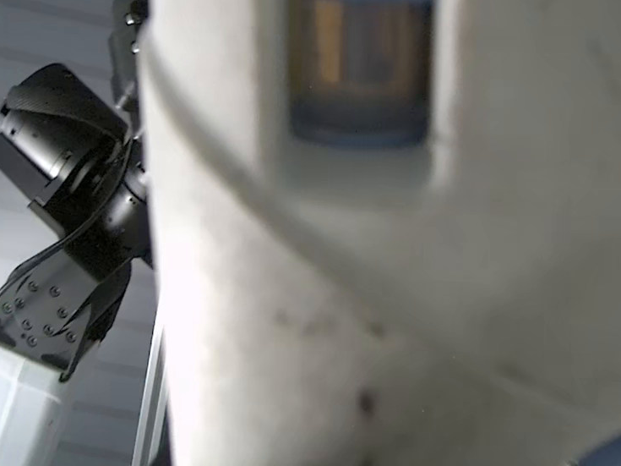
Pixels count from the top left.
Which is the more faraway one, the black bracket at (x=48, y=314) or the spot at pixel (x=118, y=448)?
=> Farther: the spot at pixel (x=118, y=448)
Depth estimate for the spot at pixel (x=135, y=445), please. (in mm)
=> Depth: 755 millimetres.
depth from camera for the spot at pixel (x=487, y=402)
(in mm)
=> Estimated at 57 millimetres.
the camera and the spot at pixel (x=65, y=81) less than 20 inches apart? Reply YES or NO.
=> YES.
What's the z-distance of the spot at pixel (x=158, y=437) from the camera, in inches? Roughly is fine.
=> 28 inches.
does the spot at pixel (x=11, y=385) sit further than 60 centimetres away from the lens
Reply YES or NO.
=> NO.
